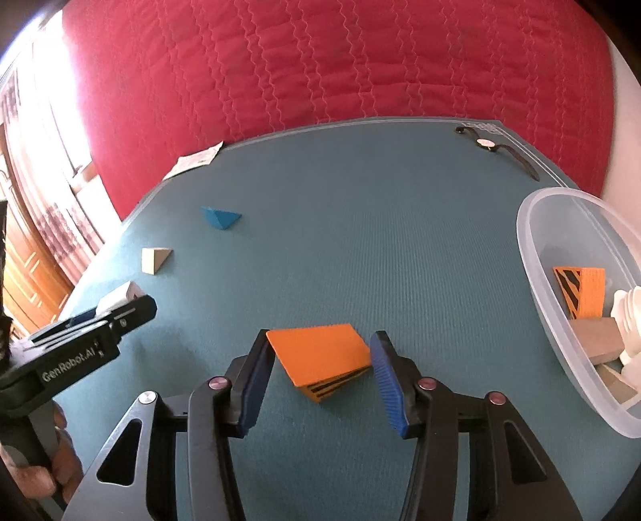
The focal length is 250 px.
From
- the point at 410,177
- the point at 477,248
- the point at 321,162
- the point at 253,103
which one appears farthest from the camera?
the point at 253,103

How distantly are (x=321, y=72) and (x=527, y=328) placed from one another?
51.6cm

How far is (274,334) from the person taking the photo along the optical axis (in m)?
0.108

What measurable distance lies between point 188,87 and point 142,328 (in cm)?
54.3

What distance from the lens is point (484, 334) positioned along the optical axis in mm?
116

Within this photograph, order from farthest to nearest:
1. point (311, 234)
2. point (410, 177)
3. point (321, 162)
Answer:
point (321, 162) > point (410, 177) > point (311, 234)

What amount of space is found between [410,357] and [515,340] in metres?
0.067

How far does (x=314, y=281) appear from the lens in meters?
0.169

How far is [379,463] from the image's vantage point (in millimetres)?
86

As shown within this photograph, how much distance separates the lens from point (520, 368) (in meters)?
0.096

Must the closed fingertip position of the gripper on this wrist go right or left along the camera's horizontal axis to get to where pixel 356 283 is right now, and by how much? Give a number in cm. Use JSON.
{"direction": "right", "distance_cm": 2.1}

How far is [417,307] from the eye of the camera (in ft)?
0.455

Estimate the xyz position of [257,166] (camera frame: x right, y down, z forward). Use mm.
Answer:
(-102, -164, 346)

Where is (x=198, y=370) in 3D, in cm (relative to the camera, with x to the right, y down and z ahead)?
(-8.1, 6.4, 13.7)

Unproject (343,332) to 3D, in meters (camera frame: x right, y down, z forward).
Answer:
(0.010, 0.032, 0.127)

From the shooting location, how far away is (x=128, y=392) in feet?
0.420

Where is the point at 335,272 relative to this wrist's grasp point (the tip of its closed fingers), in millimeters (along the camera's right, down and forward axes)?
(7, -36, 41)

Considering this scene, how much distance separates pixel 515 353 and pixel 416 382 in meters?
0.081

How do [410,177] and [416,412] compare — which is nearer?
[416,412]

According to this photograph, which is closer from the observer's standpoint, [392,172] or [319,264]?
[319,264]

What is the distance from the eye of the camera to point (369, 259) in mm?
172

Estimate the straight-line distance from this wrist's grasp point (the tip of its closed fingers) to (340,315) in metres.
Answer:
0.022

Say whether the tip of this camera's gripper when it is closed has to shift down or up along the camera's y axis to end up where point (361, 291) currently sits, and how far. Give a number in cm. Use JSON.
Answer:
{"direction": "up", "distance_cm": 2.4}

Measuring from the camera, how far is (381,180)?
9.68 inches

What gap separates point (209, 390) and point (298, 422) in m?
0.059

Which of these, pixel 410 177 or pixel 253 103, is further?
pixel 253 103

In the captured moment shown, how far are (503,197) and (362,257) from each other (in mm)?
171
